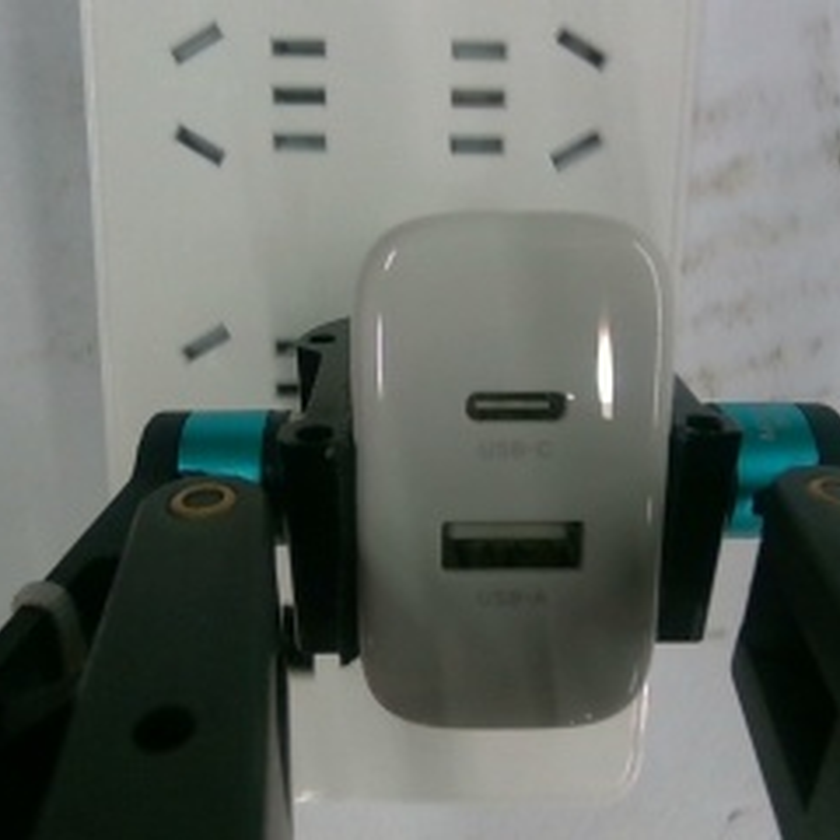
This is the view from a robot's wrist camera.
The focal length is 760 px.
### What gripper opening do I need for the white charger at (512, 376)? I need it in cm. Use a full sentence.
The white charger at (512, 376) is roughly 3.5 cm across.

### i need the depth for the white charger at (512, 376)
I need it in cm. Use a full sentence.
From the viewpoint of this photo, the white charger at (512, 376) is 8.3 cm away.

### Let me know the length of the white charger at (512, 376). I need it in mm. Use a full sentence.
The overall length of the white charger at (512, 376) works out to 59 mm.

